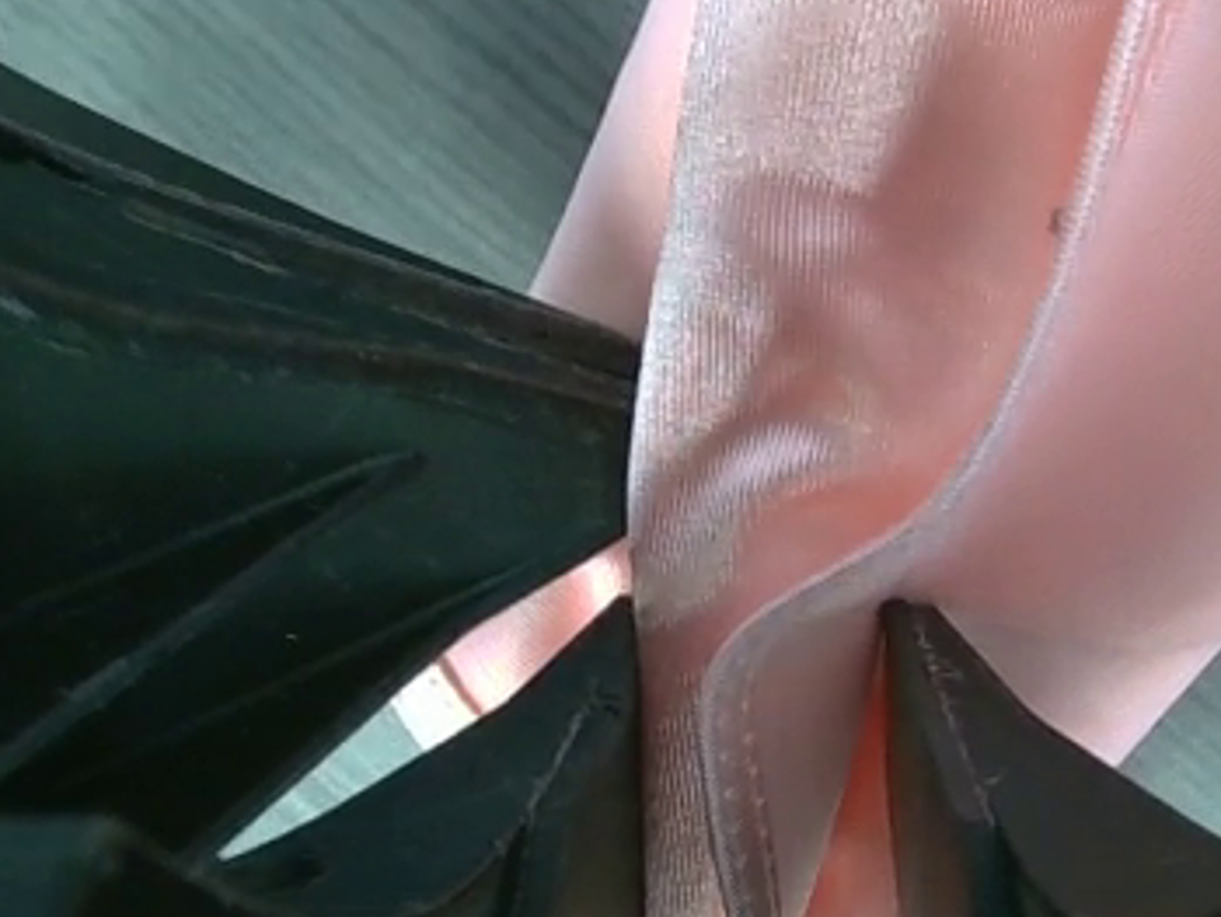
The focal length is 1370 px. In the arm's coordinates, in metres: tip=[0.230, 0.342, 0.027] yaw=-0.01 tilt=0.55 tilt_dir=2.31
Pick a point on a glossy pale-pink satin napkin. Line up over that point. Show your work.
Glossy pale-pink satin napkin: pixel (1187, 43)
Going straight down, the gripper lands at: (814, 567)
Gap right in the picture: about 0.037 m
Gap up in the picture: about 0.067 m
Picture right, in the arm's axes = (cos(yaw), sin(yaw)) = (cos(-0.01), sin(-0.01)) = (1.000, -0.010)
Picture up, in the arm's axes = (-sin(yaw), cos(yaw)) = (0.010, 1.000)
Move = gap right * picture right + gap up * picture up = 0.037 * (1.000, -0.010) + 0.067 * (0.010, 1.000) = (0.038, 0.067) m
Goal = tip + move = (0.230, 0.342) + (0.038, 0.067) = (0.268, 0.409) m
Length of the move = sqrt(0.038^2 + 0.067^2) = 0.077 m
Already lined up (within 0.02 m)? 0.077 >= 0.02, so no
